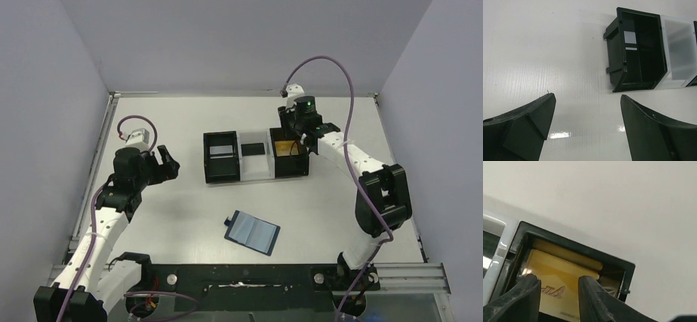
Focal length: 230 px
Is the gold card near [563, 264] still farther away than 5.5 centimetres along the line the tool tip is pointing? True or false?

True.

